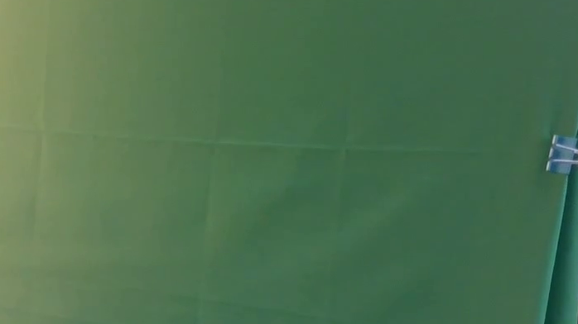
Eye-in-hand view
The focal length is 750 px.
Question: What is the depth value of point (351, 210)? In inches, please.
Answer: Roughly 28 inches.

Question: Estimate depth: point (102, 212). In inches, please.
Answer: Roughly 31 inches.

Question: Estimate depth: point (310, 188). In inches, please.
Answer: Roughly 29 inches.

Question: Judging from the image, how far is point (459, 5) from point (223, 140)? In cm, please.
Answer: Roughly 25 centimetres.

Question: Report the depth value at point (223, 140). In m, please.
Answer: Roughly 0.75 metres.

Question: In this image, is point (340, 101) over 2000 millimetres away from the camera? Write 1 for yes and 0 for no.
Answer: 0

